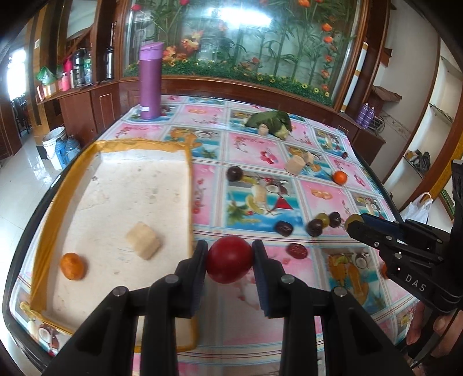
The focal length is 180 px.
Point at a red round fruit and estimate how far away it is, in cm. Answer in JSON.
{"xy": [229, 261], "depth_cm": 10.0}
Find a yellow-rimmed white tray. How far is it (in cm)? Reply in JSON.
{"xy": [121, 183], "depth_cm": 24.7}
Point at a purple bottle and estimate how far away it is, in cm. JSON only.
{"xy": [150, 65], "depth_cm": 31.3}
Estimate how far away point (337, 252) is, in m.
0.23
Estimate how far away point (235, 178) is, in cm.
28.9
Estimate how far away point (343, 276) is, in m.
0.20
